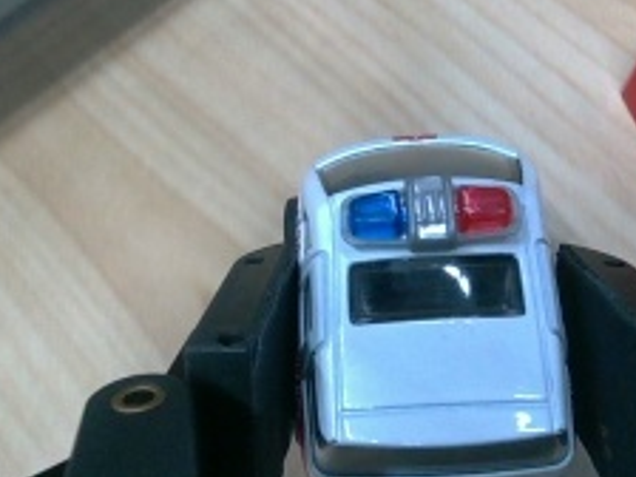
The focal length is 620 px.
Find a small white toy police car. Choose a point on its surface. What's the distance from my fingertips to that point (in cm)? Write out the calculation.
Where the fingertips would meet: pixel (414, 301), depth ~ 11.2 cm
Small white toy police car: pixel (435, 390), depth ~ 7.2 cm
Ahead = object depth - fingertip depth = 7.2 - 11.2 = -4.0 cm
Right of the fingertips ~ -0.1 cm
Down from the fingertips ~ 0.8 cm
Straight-line distance = sqrt(ahead**2 + right**2 + down**2) = sqrt((-4.0)**2 + (-0.1)**2 + 0.8**2) = 4.1 cm
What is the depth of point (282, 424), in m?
0.082
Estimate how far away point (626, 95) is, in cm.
12.7
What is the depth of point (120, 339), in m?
0.115
